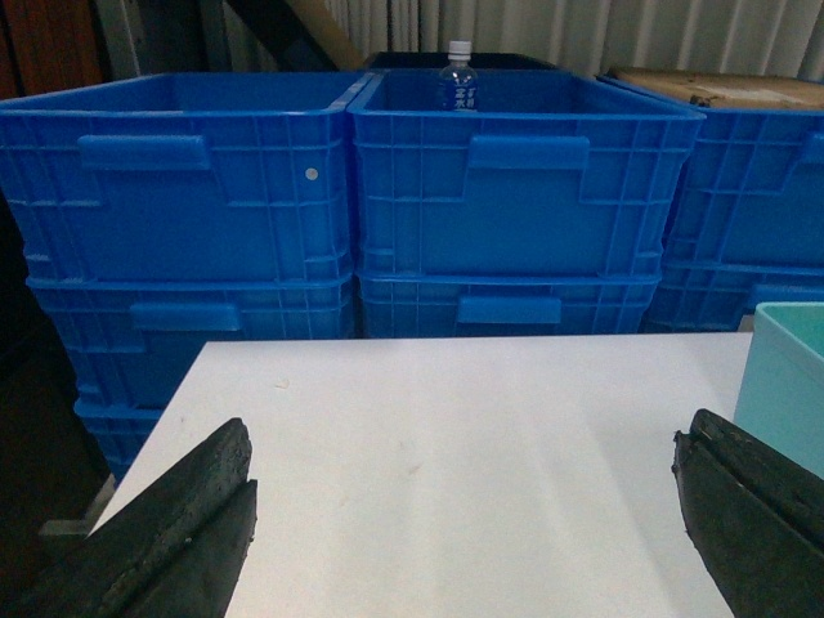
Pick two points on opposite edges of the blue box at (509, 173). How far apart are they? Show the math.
Real size: about 29.5 cm
Edge pixels: (359, 173), (677, 173)
Size in the image = 677 - 359 = 318 px
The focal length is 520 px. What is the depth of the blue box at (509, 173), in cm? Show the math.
Distance = focal length * real size / size in the image = 520 * 29.5 / 318 = 48.2 cm
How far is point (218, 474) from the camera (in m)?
0.084
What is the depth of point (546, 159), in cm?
45.1
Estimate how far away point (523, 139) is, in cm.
44.4
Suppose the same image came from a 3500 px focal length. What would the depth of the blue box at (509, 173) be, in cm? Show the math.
Distance = focal length * real size / size in the image = 3500 * 29.5 / 318 = 324.7 cm
